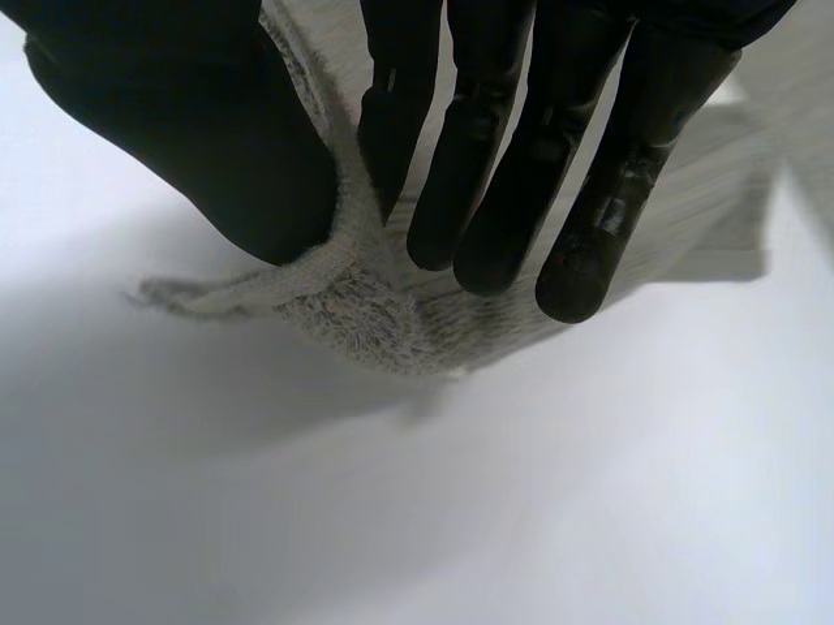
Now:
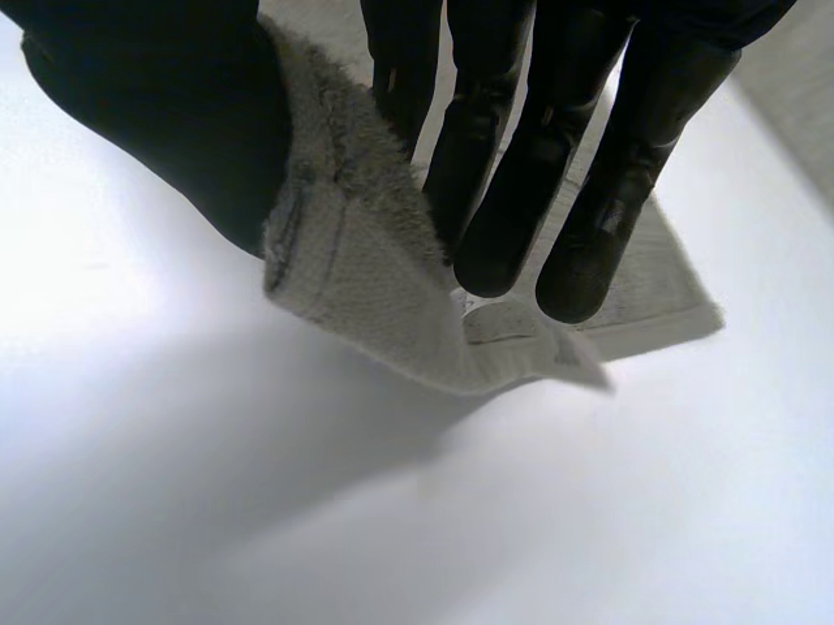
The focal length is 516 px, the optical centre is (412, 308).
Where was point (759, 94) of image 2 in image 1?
[749, 79]
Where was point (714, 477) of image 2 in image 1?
[684, 518]
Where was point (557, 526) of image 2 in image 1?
[495, 587]
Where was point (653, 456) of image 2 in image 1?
[617, 493]
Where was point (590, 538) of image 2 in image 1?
[536, 601]
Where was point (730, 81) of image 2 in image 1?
hidden
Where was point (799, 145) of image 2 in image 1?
[787, 139]
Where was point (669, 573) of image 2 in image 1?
out of view
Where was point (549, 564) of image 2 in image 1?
out of view
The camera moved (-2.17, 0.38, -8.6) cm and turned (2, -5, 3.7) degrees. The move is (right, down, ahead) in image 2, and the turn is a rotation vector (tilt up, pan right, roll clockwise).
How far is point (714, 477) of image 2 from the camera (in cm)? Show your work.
Same point in image 1: (684, 518)
Lens distortion: small
With the camera's turn undone = (684, 518) rotated by (-2, 5, -3.7) degrees = (764, 530)
Parallax in y = 530 - 477 = 53 px
Pixels from centre = 530 - 308 = 222 px
Depth = (focal length * move down - pixels from centre * move ahead) / parallax = (516 * 0.38 - 222 * (-8.6)) / 53 = (196.08 - (-1909.2)) / 53 = 2105.28 / 53 = 39.7 cm
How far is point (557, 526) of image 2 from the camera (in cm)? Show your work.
Same point in image 1: (495, 587)
Lens distortion: small
With the camera's turn undone = (495, 587) rotated by (-2, 5, -3.7) degrees = (563, 609)
Parallax in y = 609 - 526 = 83 px
Pixels from centre = 609 - 308 = 301 px
Depth = (focal length * move down - pixels from centre * move ahead) / parallax = (516 * 0.38 - 301 * (-8.6)) / 83 = (196.08 - (-2588.6)) / 83 = 2784.68 / 83 = 33.6 cm
